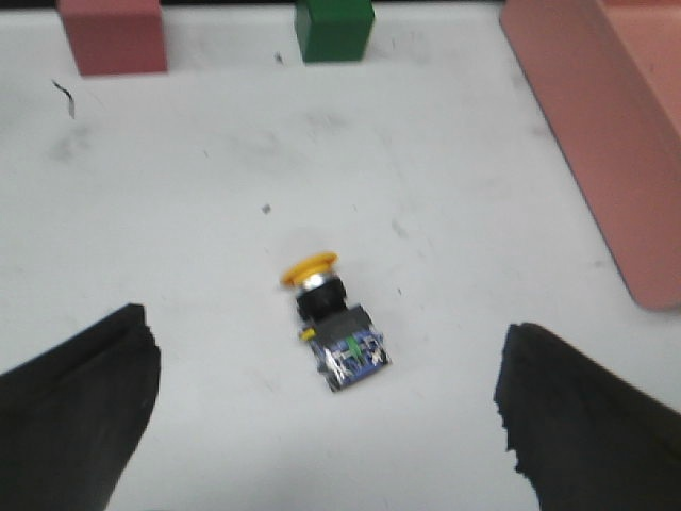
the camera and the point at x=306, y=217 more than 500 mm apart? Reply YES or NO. NO
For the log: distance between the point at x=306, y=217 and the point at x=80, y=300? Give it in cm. 14.5 cm
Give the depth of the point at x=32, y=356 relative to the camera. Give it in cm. 28.5 cm
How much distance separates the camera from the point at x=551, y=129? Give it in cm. 42.3 cm
